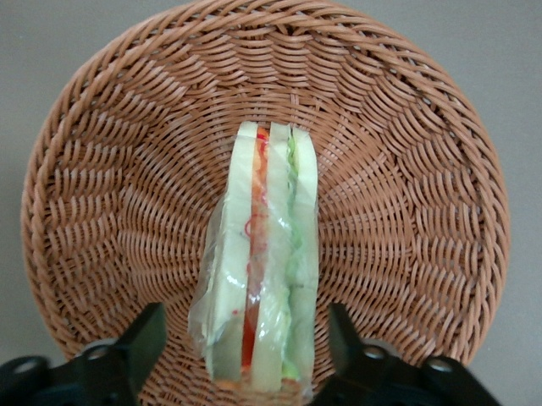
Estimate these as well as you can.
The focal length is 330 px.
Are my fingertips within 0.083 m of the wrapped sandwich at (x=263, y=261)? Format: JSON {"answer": true}
